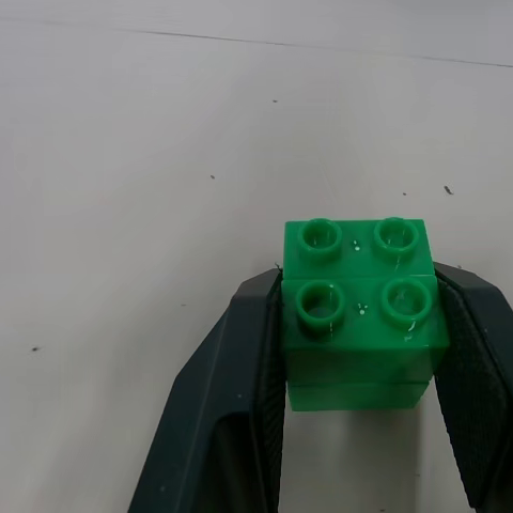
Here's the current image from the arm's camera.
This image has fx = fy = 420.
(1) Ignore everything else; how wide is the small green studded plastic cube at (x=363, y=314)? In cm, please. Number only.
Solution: 3.1
